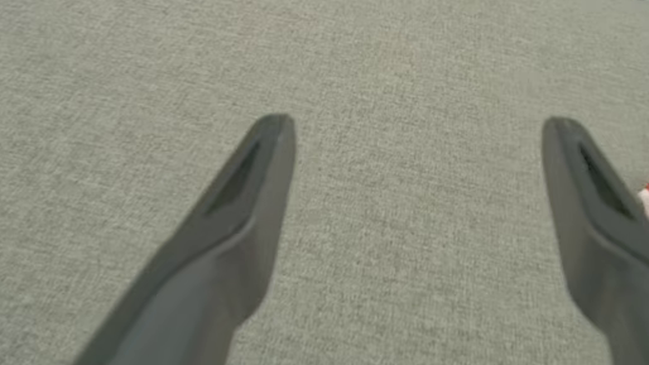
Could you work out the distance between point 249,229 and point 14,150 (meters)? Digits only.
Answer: 0.178
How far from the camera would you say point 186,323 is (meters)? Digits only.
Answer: 0.074
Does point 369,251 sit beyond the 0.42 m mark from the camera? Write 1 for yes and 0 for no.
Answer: 0
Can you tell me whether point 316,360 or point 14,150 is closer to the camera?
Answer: point 316,360
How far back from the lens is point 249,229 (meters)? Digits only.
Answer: 0.084
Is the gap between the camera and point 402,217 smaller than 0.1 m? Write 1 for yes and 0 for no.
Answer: 0
